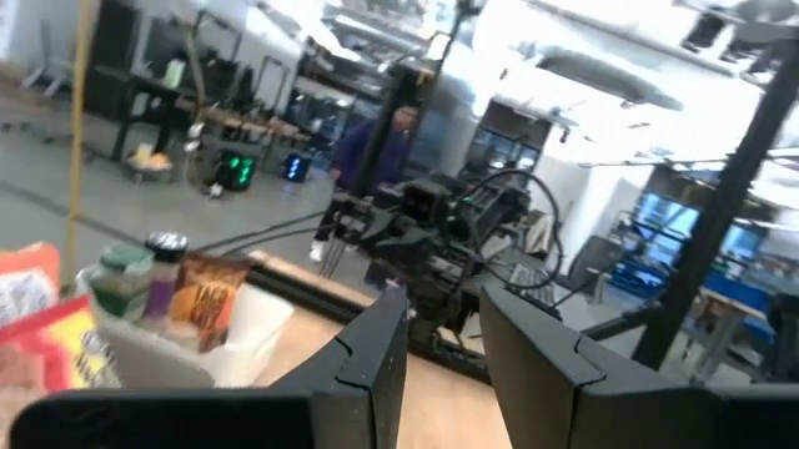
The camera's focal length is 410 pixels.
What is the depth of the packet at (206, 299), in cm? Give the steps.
Actual size: about 6.2 cm
Edges: (176, 290), (232, 308)
Apparent size = sqrt((232 - 176)^2 + (308 - 290)^2) = 59 px
Depth = focal length * actual size / apparent size = 410 * 6.2 / 59 = 43.1 cm
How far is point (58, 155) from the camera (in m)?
3.592
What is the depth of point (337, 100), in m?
5.145
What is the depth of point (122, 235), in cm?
260.7
